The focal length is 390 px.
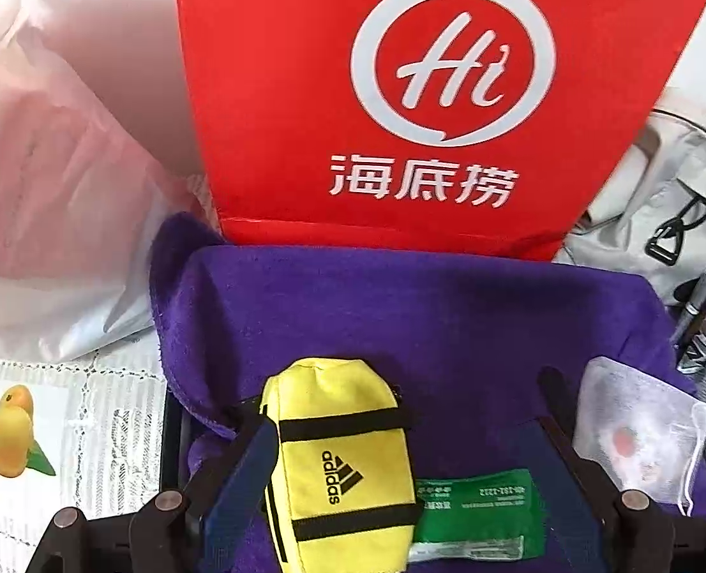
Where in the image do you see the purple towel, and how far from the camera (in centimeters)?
[440, 321], 24.3 centimeters

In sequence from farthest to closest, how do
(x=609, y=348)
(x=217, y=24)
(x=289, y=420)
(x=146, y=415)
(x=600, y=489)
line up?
(x=609, y=348), (x=146, y=415), (x=289, y=420), (x=217, y=24), (x=600, y=489)

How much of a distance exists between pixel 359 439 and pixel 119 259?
6.19 inches

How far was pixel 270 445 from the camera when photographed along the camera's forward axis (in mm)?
102

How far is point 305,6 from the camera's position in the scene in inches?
4.67

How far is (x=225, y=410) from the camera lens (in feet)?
0.633

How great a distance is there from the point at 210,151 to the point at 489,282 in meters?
0.182

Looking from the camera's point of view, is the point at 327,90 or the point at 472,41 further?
the point at 327,90

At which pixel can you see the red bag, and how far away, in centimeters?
(408, 66), 14.1 centimeters

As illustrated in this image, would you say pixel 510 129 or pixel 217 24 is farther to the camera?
pixel 510 129

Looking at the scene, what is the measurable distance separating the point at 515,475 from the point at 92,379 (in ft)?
0.862

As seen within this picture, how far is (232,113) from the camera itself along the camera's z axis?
0.521ft

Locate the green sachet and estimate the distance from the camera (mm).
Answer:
(482, 513), 176 mm

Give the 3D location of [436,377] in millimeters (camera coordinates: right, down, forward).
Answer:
(49, 54, 227)

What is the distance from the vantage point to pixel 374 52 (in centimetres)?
13.6

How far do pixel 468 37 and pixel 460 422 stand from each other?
0.199 meters

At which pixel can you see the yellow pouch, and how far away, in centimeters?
(341,468), 16.8 centimeters

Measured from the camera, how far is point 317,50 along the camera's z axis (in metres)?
0.135

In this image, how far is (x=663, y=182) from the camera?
20.5 cm

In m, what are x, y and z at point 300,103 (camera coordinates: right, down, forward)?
(-0.024, -0.079, 0.156)

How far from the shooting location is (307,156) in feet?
0.594
